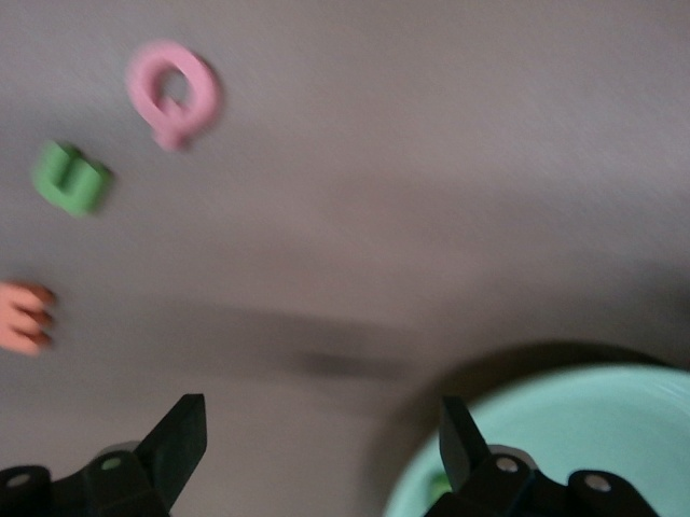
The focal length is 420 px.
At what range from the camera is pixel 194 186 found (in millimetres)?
181

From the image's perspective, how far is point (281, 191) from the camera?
0.18 metres

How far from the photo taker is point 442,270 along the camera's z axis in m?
0.19

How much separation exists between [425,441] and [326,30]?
193mm

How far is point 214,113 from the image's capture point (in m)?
0.17

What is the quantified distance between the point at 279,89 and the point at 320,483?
19.4 centimetres

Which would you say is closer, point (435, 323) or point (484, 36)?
point (484, 36)

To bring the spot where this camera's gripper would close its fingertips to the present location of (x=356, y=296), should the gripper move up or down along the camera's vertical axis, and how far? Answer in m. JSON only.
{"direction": "up", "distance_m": 0.047}

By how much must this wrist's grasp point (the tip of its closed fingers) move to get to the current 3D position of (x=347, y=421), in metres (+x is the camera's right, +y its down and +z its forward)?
(0.010, 0.017, 0.045)

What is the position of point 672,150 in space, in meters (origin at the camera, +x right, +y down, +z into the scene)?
(0.132, -0.046, 0.169)

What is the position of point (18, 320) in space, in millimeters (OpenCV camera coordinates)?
(-154, 27, 193)

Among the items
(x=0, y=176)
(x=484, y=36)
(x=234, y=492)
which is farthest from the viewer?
(x=234, y=492)

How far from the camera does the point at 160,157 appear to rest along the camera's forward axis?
0.586 feet

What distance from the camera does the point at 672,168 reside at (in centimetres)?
17.1

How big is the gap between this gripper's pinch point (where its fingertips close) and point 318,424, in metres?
0.05

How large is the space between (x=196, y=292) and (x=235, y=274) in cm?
2.1

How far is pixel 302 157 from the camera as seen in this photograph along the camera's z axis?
17.6 cm

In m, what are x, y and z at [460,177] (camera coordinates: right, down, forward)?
(0.047, -0.036, 0.175)

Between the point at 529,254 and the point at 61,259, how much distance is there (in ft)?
0.70

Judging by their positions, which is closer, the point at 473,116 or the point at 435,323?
the point at 473,116

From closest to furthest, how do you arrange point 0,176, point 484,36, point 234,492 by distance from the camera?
point 484,36 < point 0,176 < point 234,492

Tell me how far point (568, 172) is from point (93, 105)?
0.20 meters

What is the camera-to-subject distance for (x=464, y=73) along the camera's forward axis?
0.541 ft

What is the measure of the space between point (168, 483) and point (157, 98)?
142mm

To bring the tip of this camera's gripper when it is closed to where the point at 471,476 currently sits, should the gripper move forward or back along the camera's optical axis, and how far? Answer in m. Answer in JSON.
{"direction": "back", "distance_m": 0.063}

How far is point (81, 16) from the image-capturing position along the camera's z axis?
16.5cm
